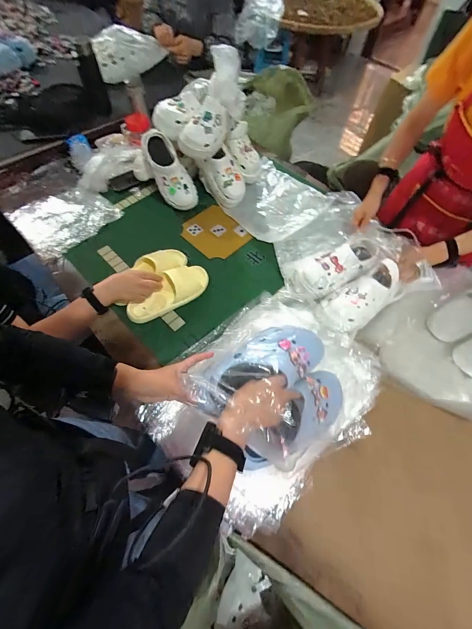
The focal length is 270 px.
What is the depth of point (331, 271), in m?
0.723
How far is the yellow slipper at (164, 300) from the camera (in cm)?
78.3
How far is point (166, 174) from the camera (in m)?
0.836
